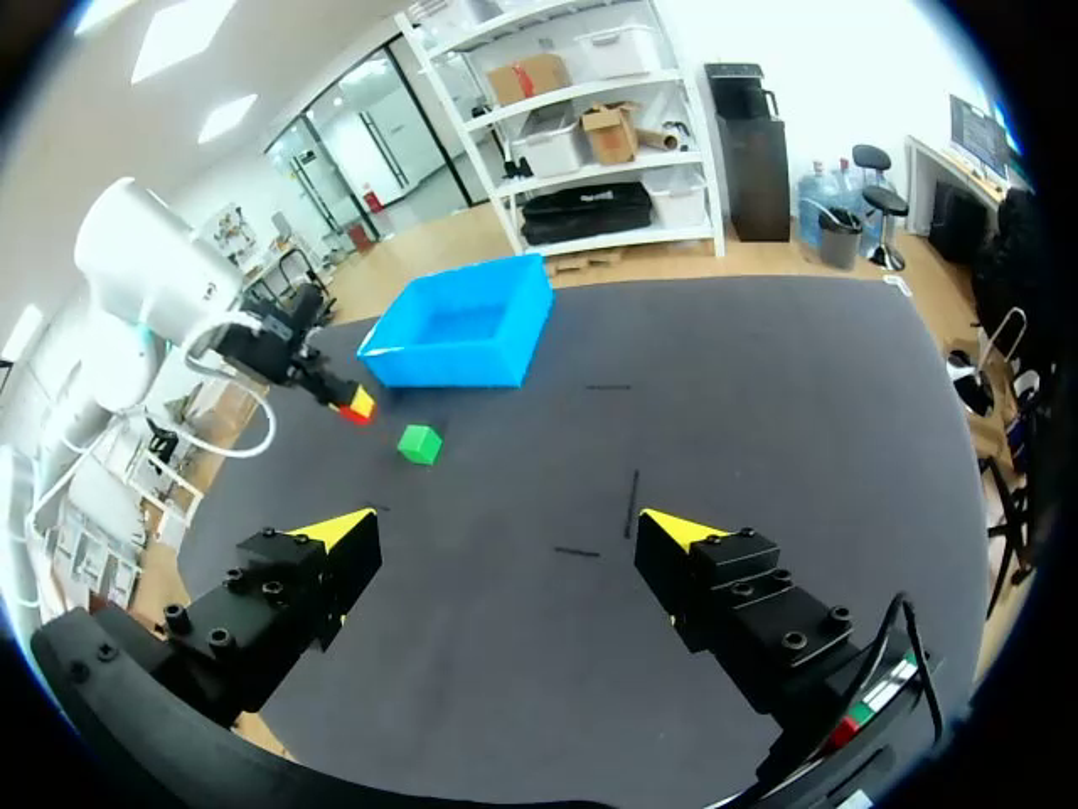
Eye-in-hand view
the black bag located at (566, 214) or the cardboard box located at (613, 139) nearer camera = cardboard box
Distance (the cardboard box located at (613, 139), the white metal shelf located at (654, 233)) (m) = 0.556
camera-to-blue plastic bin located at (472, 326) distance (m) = 0.506
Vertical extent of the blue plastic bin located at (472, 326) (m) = 0.075
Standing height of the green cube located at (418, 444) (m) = 0.027
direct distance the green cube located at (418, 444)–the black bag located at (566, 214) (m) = 1.772
